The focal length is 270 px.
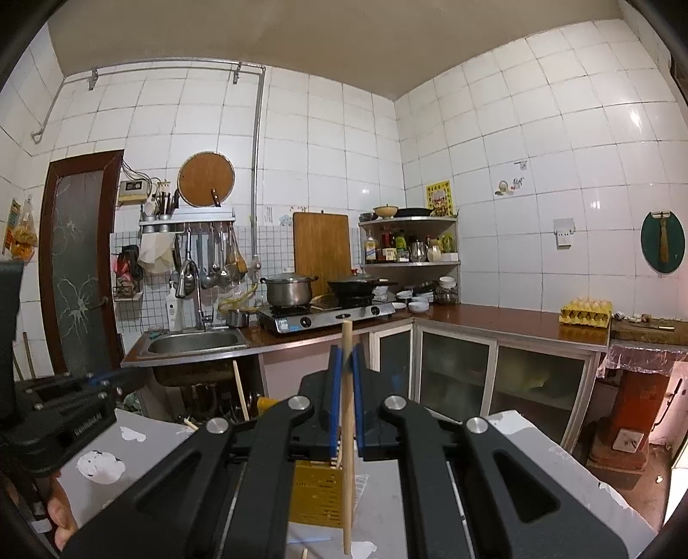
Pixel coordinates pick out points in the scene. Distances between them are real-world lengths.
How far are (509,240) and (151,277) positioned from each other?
2.26 meters

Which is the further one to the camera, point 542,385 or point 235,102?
point 235,102

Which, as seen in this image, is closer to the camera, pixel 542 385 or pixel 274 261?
pixel 542 385

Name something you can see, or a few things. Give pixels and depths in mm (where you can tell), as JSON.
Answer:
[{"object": "yellow slotted utensil basket", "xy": [316, 490], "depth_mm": 234}, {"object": "pale wooden chopstick", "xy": [347, 473]}]

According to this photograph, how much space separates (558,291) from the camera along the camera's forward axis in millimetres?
1222

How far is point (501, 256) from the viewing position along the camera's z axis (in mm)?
1568

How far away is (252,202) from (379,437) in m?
1.71

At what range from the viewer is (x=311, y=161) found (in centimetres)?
179.6

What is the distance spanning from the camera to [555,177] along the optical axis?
1143 millimetres

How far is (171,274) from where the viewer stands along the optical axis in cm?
131.6

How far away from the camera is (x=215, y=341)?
114.6cm

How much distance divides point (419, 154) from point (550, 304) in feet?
5.32

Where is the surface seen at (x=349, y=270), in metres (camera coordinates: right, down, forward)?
(0.032, -0.089, 1.950)

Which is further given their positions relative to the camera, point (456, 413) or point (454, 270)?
point (454, 270)

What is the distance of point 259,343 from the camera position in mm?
1109

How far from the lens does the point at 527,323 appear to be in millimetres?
1121

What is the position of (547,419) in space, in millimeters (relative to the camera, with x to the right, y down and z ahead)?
(944, 639, 837)

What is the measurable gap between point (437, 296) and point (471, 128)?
4.378ft
